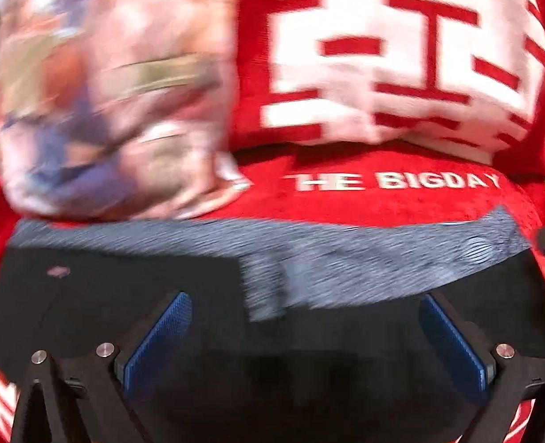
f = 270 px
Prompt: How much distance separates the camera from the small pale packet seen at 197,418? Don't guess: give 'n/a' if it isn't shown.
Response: n/a

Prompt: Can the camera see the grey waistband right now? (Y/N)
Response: Y.

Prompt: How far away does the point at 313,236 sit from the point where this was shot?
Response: Approximately 7.9 inches.

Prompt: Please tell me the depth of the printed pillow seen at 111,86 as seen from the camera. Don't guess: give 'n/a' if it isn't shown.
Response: Approximately 6.7 inches.

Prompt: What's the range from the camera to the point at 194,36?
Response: Approximately 6.6 inches.

